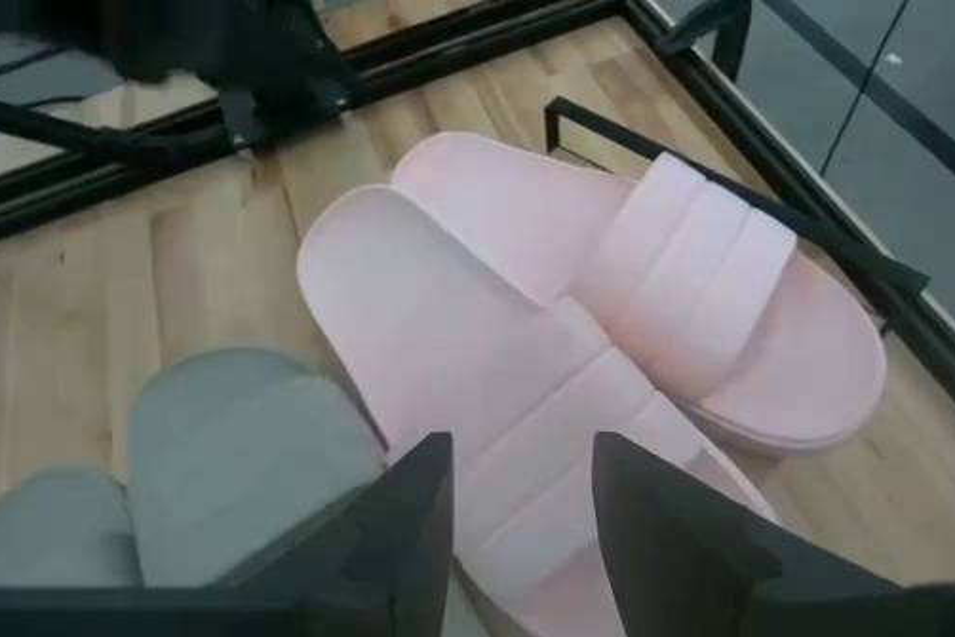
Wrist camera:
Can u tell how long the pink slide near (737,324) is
Roughly 0.223 m.
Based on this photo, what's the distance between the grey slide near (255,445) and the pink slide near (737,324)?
Roughly 0.194 m.
